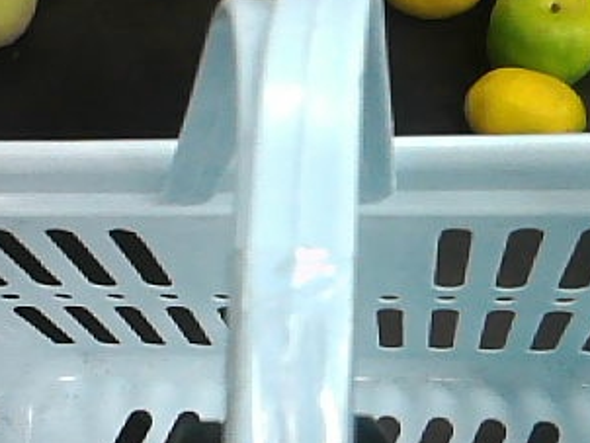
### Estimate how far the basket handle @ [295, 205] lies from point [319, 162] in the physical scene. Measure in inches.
~0.2 in

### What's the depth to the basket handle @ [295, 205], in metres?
~0.104 m

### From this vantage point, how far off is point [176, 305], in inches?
~12.1 in

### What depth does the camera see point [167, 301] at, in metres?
~0.299 m

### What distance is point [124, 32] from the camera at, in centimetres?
~69.0 cm

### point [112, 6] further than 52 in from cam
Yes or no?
no

